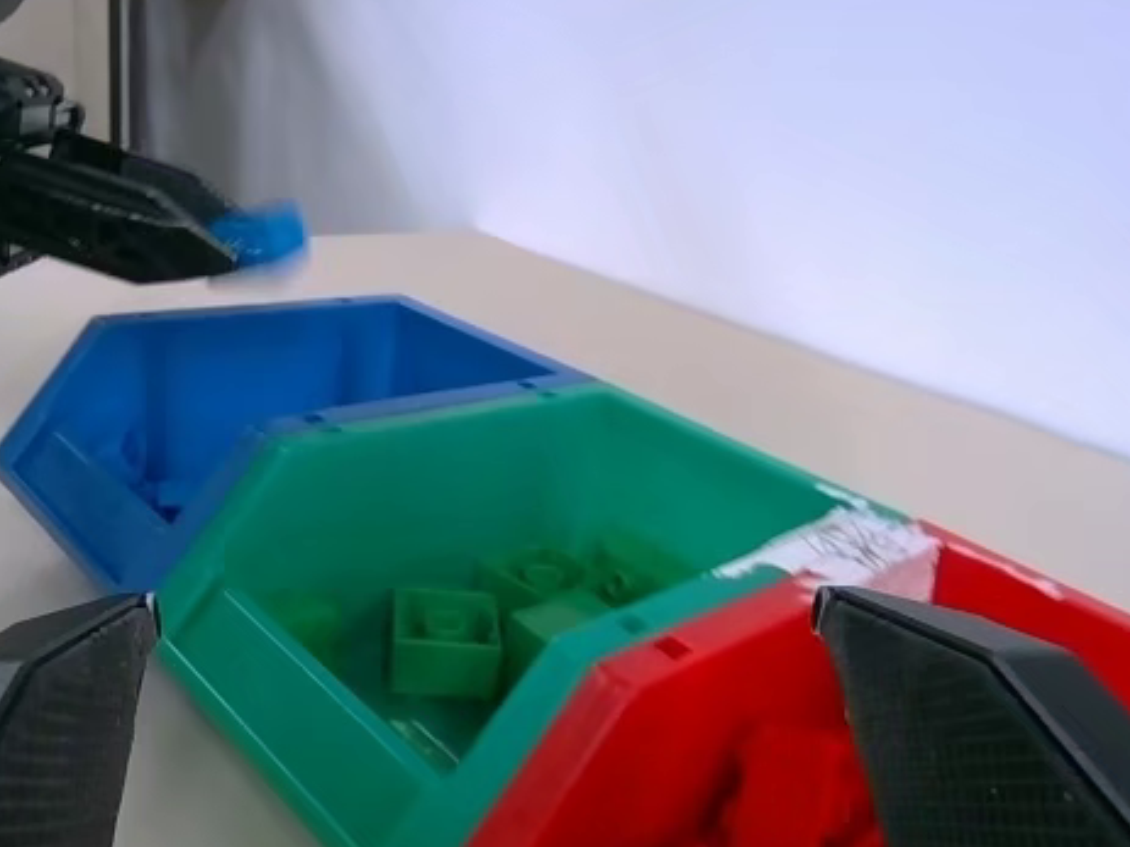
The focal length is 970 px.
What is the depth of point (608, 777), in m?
0.191
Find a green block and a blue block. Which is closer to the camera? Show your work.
Green block: pixel (445, 652), depth ≈ 27.9 cm
Blue block: pixel (125, 452), depth ≈ 35.2 cm
Depths: 27.9 < 35.2
Closer: green block
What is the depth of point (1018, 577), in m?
0.255
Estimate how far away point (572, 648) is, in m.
0.197
